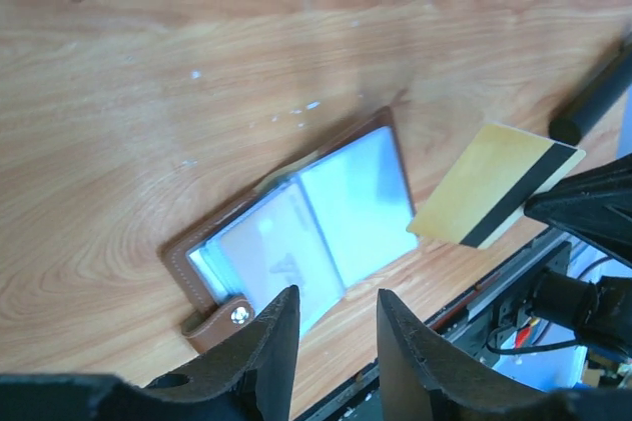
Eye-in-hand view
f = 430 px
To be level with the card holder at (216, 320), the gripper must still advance 0.030 m.
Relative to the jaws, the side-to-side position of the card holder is 0.064 m to the left.
